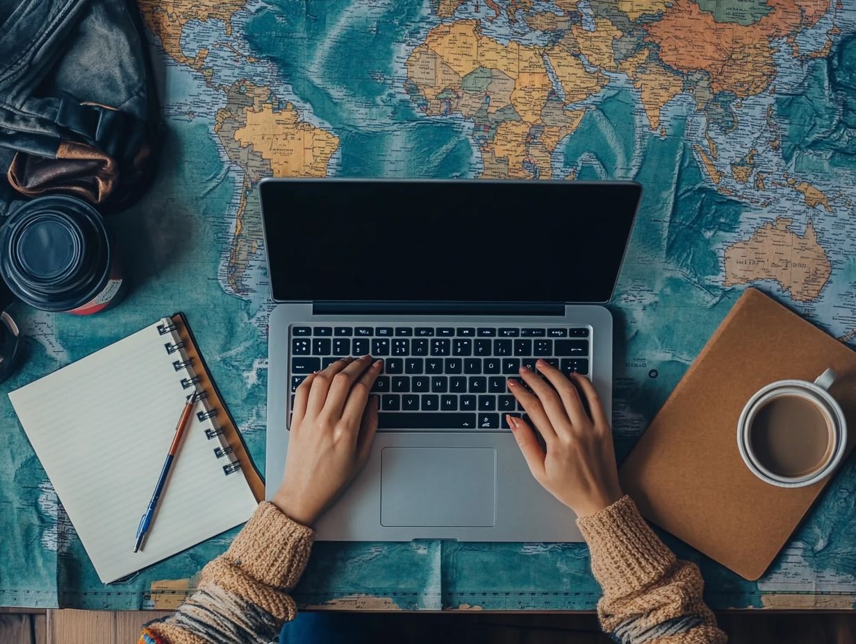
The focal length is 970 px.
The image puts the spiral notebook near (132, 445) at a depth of thirty-five inches.
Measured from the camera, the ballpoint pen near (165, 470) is thirty-five inches away.
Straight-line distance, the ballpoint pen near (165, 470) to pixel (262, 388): four inches.
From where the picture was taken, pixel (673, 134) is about thirty-six inches away.
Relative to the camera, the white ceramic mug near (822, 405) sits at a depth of thirty-three inches.
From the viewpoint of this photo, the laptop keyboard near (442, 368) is thirty-five inches away.
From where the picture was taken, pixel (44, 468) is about thirty-five inches away.
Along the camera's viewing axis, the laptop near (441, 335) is thirty-five inches out.
